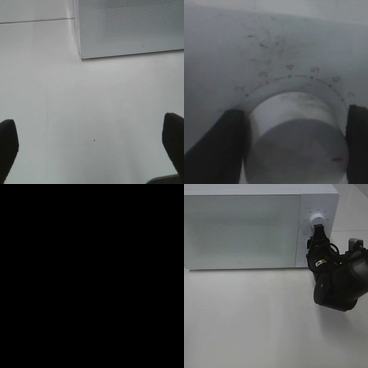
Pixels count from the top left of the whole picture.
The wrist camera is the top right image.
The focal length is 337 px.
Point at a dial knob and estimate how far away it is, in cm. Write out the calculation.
Location: (296, 156)
Edges: (247, 148), (347, 148)
Apparent size = 347 − 247 = 100 px
True size ≈ 3.3 cm
Depth = focal length × true size ÷ apparent size = 337 × 3.3 ÷ 100 = 11.1 cm
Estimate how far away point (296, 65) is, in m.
0.12
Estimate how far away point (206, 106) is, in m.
0.12
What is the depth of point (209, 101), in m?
0.12
